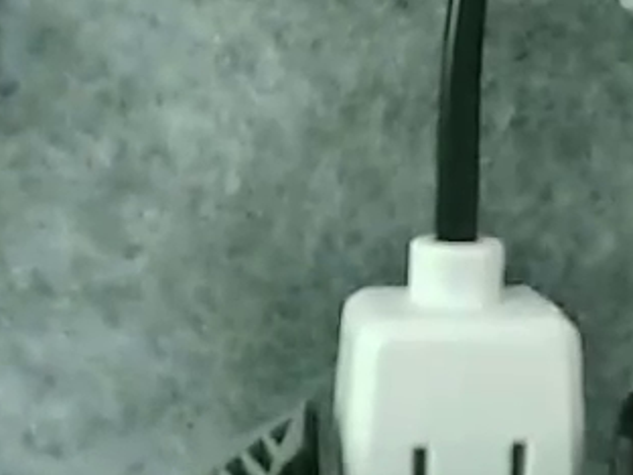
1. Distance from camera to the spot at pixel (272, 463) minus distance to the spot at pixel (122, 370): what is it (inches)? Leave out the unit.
-0.8
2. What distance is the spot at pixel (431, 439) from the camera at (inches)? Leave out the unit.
4.2
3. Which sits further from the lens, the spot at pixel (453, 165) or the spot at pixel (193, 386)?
spot at pixel (193, 386)
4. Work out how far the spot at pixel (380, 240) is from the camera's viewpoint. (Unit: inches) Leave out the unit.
4.8
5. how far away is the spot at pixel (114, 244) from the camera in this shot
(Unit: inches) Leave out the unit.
4.8
